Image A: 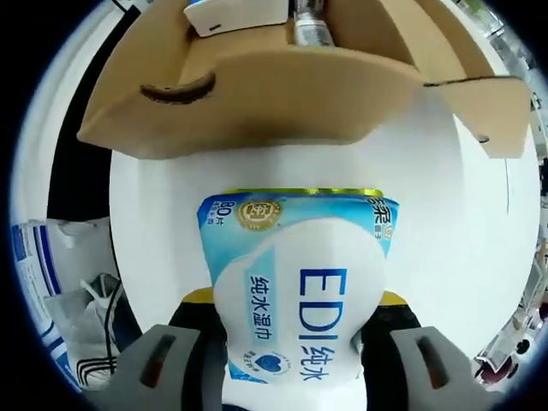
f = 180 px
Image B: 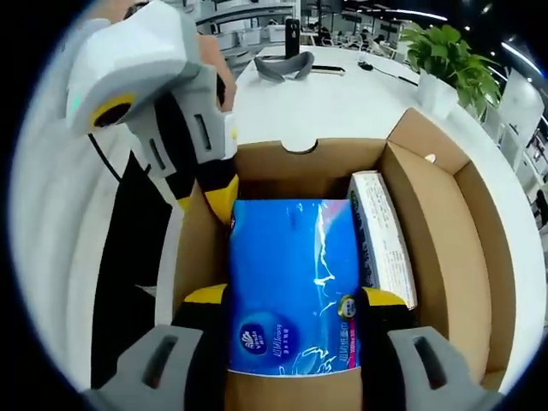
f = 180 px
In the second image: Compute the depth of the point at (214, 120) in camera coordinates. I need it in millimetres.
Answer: ~93 millimetres
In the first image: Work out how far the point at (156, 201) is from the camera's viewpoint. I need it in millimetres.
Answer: ~127 millimetres
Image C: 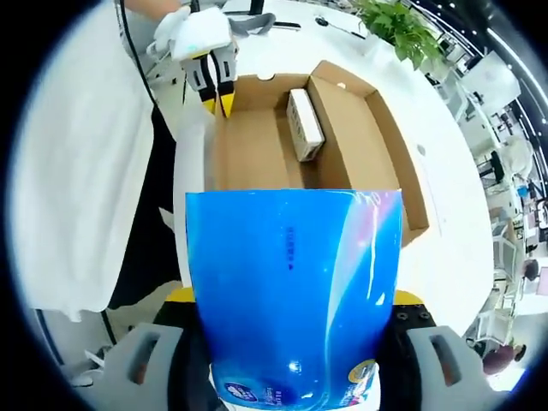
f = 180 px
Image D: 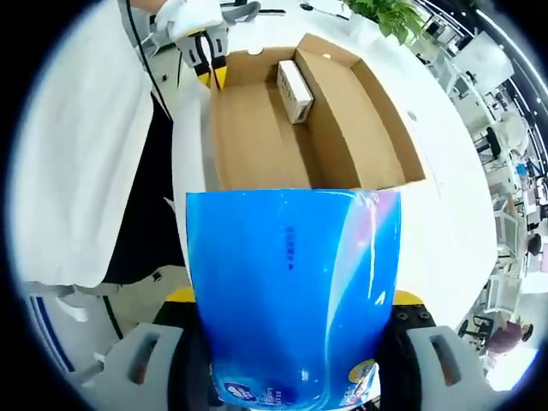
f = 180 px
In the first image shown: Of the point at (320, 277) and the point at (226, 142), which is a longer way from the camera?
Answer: The point at (226, 142)
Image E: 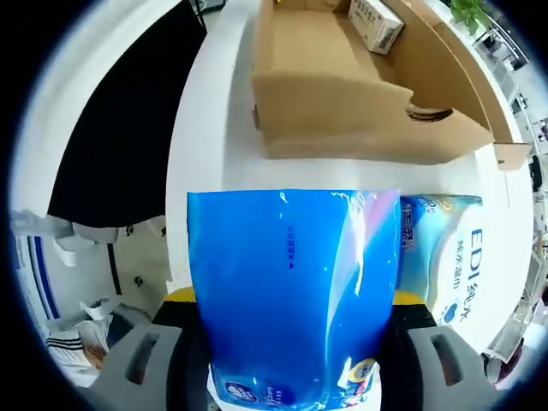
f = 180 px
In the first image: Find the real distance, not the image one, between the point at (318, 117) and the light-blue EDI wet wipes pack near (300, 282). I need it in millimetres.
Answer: ~68 millimetres
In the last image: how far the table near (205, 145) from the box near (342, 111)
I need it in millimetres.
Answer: ~118 millimetres
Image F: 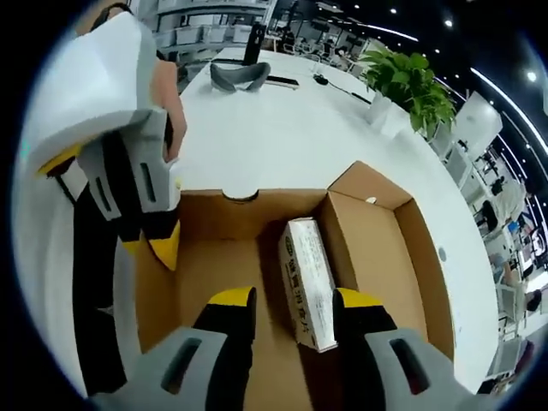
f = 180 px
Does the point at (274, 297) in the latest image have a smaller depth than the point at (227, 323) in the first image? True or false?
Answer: False
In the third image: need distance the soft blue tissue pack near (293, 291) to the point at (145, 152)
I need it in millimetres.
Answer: ~251 millimetres
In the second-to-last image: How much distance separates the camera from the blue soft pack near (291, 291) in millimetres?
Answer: ~63 millimetres
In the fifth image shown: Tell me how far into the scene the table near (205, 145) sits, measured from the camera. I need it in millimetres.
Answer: ~138 millimetres
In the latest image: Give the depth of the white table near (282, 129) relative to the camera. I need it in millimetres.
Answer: ~355 millimetres
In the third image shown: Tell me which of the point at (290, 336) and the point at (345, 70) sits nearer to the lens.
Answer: The point at (290, 336)
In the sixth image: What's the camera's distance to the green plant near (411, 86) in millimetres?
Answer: ~338 millimetres
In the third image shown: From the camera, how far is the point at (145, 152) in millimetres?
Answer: ~178 millimetres
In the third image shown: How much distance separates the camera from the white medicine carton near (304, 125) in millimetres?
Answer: ~245 millimetres
